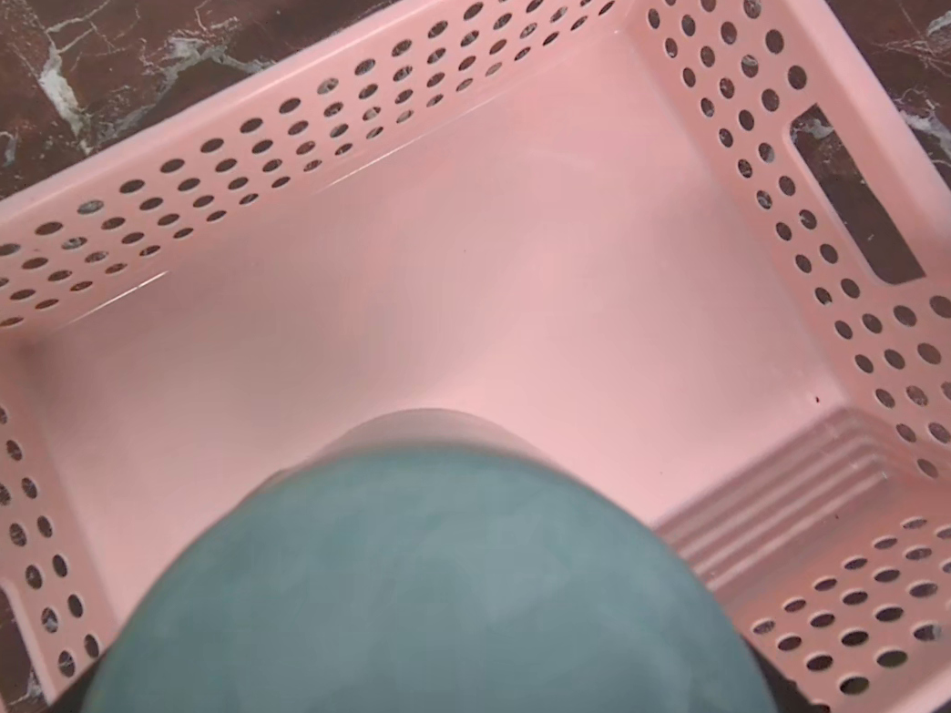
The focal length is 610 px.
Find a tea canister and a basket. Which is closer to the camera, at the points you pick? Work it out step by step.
Tea canister: at (433, 656), depth ≈ 6.0 cm
Basket: at (403, 70), depth ≈ 23.7 cm
Compare the depths: 6.0 < 23.7
Answer: tea canister
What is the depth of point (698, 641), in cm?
6.5
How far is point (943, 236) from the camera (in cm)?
20.0
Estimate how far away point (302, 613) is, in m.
0.062
